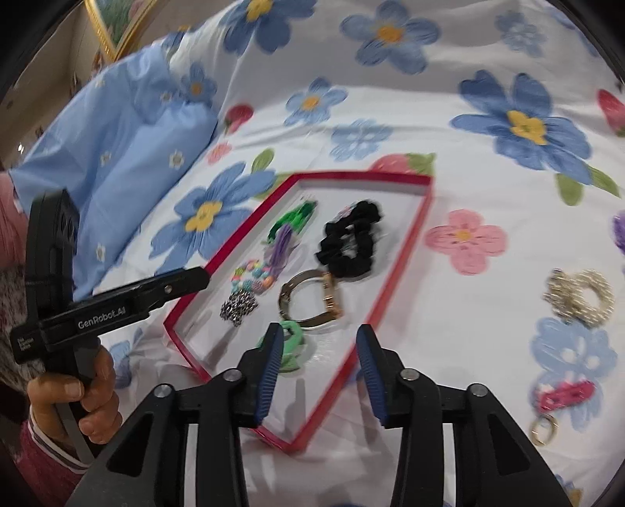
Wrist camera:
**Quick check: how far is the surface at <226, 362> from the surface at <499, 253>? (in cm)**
approx. 27.3 centimetres

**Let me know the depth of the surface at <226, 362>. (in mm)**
approx. 205 millimetres

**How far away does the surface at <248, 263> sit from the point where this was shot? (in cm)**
approx. 28.1 centimetres

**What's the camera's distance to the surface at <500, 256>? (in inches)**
approx. 6.7 inches

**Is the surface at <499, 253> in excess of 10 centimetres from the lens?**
yep

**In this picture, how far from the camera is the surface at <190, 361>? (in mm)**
approx. 195 millimetres

